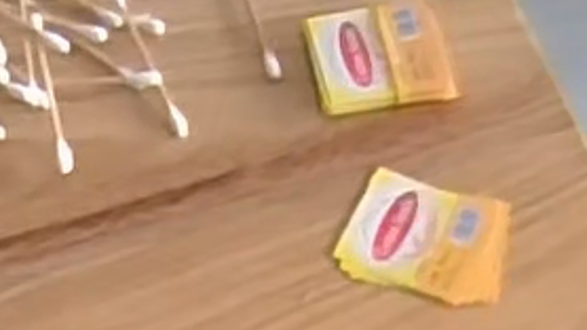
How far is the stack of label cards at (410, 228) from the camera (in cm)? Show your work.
Endpoints: (336, 239), (502, 287)
Real size ≈ 5.6 cm
Apparent size = √((502 - 336)² + (287 - 239)²) = 173 px
Focal length ≈ 1360 px
Depth = focal length · real size / apparent size = 1360 · 5.6 / 173 = 44.0 cm
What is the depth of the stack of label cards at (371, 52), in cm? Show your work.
Endpoints: (312, 72), (450, 52)
Real size ≈ 5.0 cm
Apparent size = √((450 - 312)² + (72 - 52)²) = 139 px
Depth = focal length · real size / apparent size = 1360 · 5.0 / 139 = 48.9 cm
